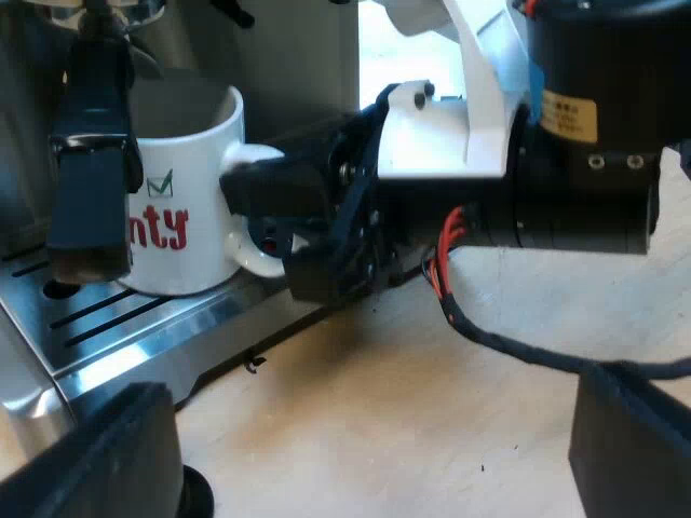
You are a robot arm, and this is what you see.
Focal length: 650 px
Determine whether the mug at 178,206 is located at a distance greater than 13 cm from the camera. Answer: Yes
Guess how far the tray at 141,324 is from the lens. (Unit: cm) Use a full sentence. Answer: The tray at 141,324 sits 33.6 cm from the camera.
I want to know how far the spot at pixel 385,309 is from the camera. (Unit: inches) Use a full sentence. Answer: The z-distance from the camera to the spot at pixel 385,309 is 17.4 in.
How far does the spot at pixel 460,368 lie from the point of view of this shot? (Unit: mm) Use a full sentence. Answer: The distance from the camera to the spot at pixel 460,368 is 410 mm.
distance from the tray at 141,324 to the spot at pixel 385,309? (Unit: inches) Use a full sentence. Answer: The estimated distance from the spot at pixel 385,309 to the tray at 141,324 is 6.6 in.
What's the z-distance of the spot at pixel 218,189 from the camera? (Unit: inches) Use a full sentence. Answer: Looking through the camera, the spot at pixel 218,189 is about 12.4 in away.
